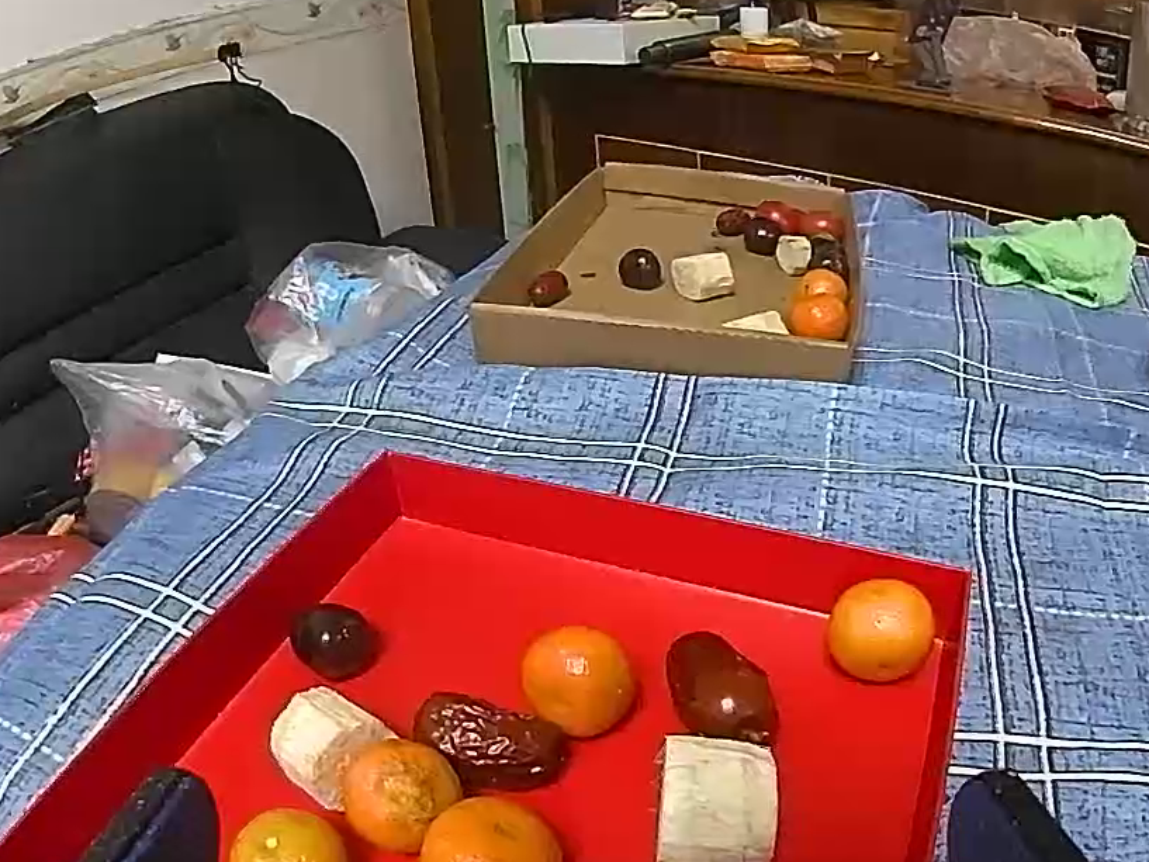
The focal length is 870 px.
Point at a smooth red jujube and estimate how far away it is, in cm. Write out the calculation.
Location: (722, 686)
Endpoints: (667, 678), (773, 693)
Span in the image = sqrt((773 - 667)^2 + (693 - 678)^2) = 107 px
Real span: about 3.2 cm
Distance = focal length * real span / span in the image = 870 * 3.2 / 107 = 26.0 cm
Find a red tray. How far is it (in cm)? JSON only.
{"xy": [632, 543], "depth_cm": 32.4}
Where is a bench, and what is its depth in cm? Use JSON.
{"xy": [144, 255], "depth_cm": 102.8}
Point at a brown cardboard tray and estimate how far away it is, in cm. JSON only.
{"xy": [530, 325], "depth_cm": 44.3}
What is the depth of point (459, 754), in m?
0.242
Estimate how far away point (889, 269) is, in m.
0.589
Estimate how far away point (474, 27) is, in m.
1.320
